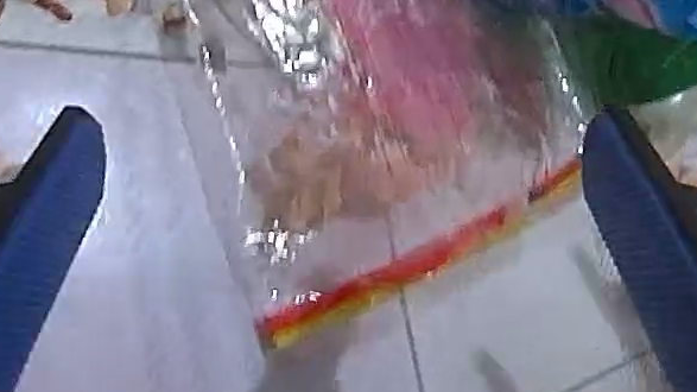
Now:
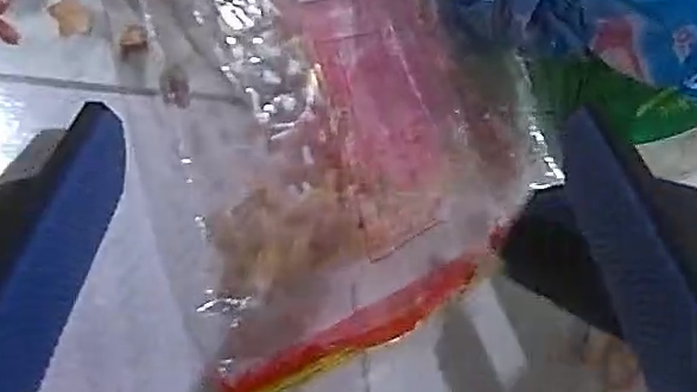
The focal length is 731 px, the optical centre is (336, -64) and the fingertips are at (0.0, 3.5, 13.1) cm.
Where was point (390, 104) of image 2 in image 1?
[412, 60]
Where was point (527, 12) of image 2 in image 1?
out of view
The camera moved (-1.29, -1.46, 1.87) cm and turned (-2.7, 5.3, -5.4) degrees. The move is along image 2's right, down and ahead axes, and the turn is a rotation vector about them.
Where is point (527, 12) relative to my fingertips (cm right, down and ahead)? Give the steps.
Match in image 1: out of view, so can't triangulate
Depth by eye ≈ 19.2 cm
Right of the camera ≈ 5.2 cm
Down from the camera ≈ 2.0 cm
Offset = (right, down, depth) - fingertips = (5.2, 2.0, 19.2) - (0.0, 3.5, 13.1) = (5.2, -1.5, 6.1) cm
Between the fingers? no
